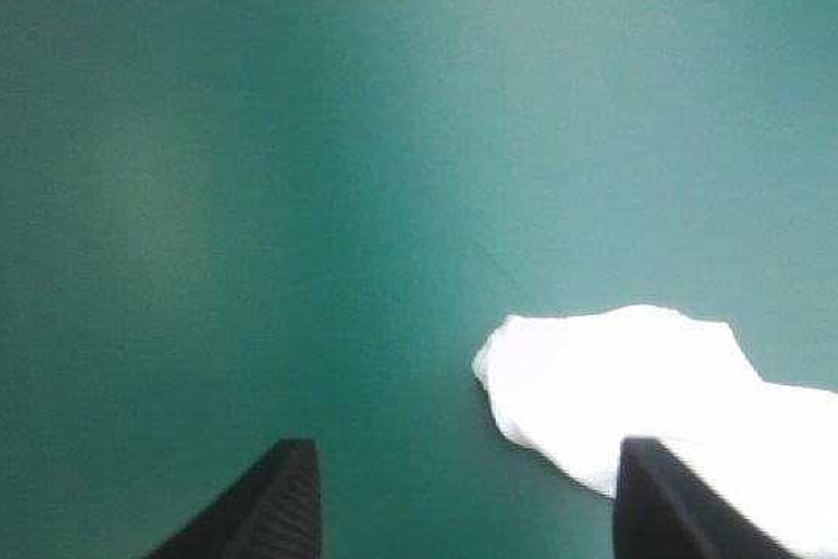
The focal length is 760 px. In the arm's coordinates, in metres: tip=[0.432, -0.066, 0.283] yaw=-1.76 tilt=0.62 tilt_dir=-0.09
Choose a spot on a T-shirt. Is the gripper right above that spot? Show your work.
T-shirt: pixel (715, 424)
Spot straight below the gripper: (505, 488)
Error right in the picture ≈ 0.088 m
Error up in the picture ≈ 0.023 m
Picture right, in the arm's axes = (cos(yaw), sin(yaw)) = (cos(-1.76), sin(-1.76)) = (-0.188, -0.982)
Picture up, in the arm's axes = (-sin(yaw), cos(yaw)) = (0.982, -0.188)
Move = error right × picture right + error up × picture up = 0.088 × (-0.188, -0.982) + 0.023 × (0.982, -0.188) = (0.006, -0.091) m
Target = tip + move = (0.432, -0.066) + (0.006, -0.091) = (0.438, -0.157) m
Length of the move = √(0.006² + (-0.091)²) = 0.091 m
Lined up (within 0.02 m)? 0.091 ≥ 0.02, so no
